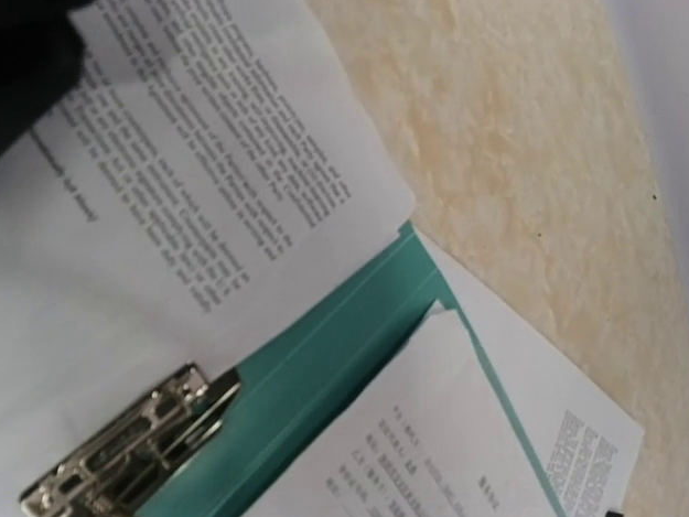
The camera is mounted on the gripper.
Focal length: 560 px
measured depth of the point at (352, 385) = 23 cm
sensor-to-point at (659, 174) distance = 46 cm
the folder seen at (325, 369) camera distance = 22 cm
